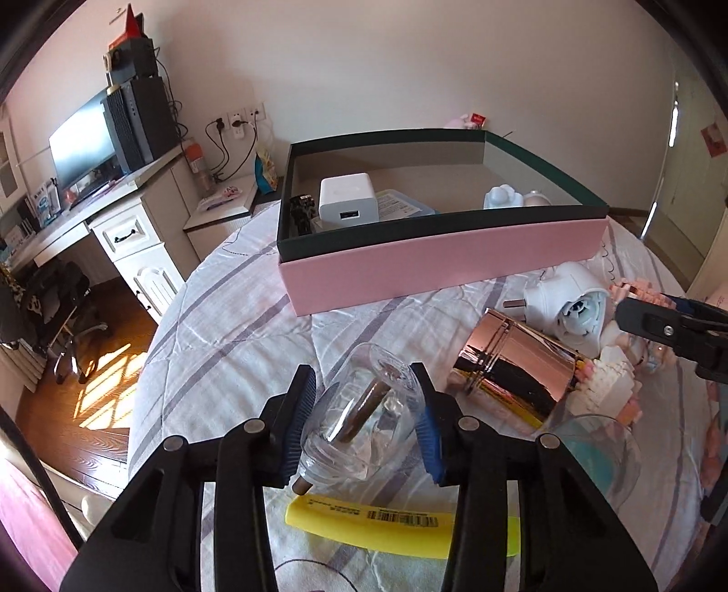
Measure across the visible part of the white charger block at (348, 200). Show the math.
Physical size ≈ 3.8 cm
Endpoints: (318, 204), (375, 197)
Apparent size = √((375 - 318)² + (204 - 197)²) = 57 px
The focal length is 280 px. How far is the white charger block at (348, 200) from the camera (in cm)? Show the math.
Distance from the camera = focal length · physical size / apparent size = 280 · 3.8 / 57 = 18.7 cm
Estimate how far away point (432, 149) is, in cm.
33.5
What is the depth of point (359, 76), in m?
0.941
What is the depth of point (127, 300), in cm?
131.9
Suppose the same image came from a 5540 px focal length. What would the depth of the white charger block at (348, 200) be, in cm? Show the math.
Distance from the camera = focal length · physical size / apparent size = 5540 · 3.8 / 57 = 369.3 cm
